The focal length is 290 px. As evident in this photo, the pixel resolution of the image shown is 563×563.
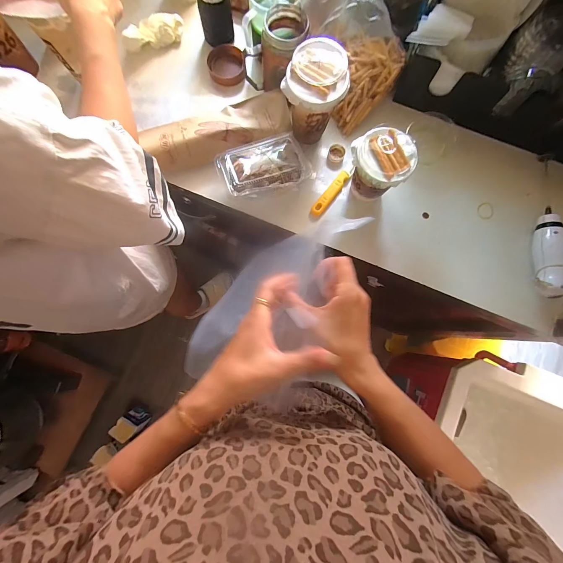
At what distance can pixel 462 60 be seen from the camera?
1.559 feet

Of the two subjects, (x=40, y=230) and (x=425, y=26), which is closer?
(x=40, y=230)

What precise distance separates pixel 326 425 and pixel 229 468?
11.6 cm

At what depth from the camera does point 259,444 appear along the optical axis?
25.9 cm

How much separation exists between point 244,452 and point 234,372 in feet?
0.218

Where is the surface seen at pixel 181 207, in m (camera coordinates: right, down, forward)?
(-0.201, -0.148, 0.584)

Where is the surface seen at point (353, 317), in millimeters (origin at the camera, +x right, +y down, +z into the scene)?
(72, 36, 291)

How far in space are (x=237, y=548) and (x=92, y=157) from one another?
0.288 metres

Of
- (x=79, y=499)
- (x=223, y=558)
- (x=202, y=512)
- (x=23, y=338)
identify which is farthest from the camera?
(x=23, y=338)

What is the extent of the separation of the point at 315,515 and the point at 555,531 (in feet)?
2.851

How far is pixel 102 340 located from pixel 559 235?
1.355 meters

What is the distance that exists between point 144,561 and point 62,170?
0.867ft

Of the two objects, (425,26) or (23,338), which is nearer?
(425,26)

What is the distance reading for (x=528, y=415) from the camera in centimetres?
76.3

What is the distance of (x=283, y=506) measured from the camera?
194 millimetres

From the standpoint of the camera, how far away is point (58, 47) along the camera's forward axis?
44.1cm

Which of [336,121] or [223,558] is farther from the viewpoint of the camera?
[336,121]

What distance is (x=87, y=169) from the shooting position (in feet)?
0.745

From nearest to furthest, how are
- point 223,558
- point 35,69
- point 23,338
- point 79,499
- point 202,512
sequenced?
point 223,558 < point 202,512 < point 79,499 < point 35,69 < point 23,338

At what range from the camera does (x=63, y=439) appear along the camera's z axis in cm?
106.3

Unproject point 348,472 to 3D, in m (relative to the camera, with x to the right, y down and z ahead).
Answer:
(0.052, 0.147, 0.222)

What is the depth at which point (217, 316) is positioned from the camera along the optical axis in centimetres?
49.5

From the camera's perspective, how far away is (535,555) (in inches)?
7.10
